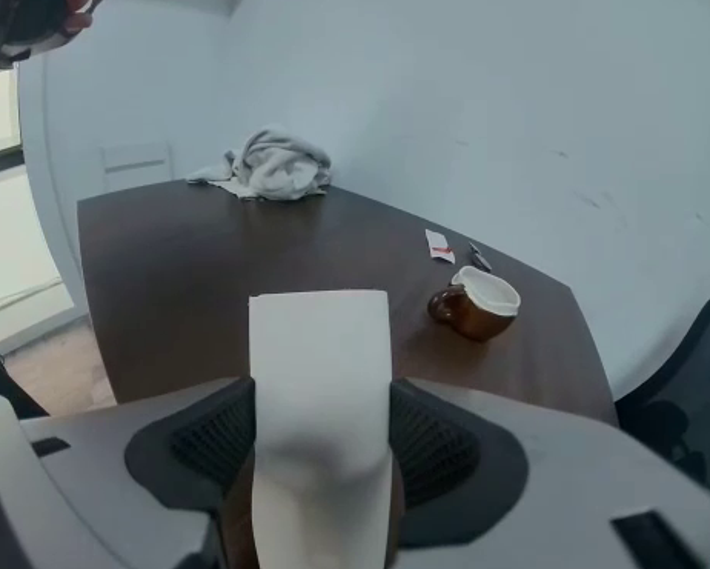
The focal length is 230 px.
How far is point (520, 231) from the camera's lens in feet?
2.128

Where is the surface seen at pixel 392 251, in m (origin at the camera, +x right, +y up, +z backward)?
(0.083, 0.071, -0.509)

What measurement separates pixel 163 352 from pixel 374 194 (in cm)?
81.9

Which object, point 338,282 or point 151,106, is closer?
point 338,282

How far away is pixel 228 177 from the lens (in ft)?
2.251

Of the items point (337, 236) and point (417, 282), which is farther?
point (337, 236)

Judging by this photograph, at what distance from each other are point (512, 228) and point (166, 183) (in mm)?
1153

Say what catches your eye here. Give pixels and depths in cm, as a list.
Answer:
- card [318,372]: 8.8 cm

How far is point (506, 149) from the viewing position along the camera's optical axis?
1.873ft

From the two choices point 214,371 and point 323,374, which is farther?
point 214,371

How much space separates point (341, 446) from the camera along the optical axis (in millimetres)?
86

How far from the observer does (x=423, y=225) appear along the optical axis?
72.1 centimetres

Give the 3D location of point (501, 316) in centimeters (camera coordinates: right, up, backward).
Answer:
(18.1, -4.1, -27.2)

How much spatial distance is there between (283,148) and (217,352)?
55.9 cm

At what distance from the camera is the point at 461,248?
2.077ft

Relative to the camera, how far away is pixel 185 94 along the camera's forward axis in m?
0.856

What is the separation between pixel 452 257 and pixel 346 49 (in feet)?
2.751

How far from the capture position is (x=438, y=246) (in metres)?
0.593
